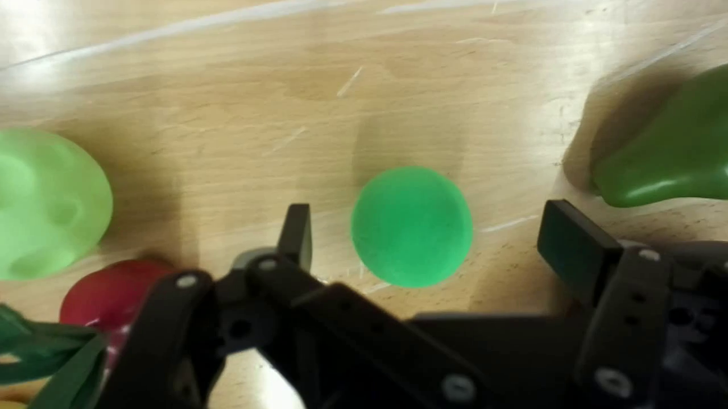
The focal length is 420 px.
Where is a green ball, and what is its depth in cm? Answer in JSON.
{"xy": [54, 183], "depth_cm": 16.5}
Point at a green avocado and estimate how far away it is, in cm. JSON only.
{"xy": [671, 165], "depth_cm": 19.9}
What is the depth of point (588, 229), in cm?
12.9
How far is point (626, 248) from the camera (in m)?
0.115
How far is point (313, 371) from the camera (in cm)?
9.3
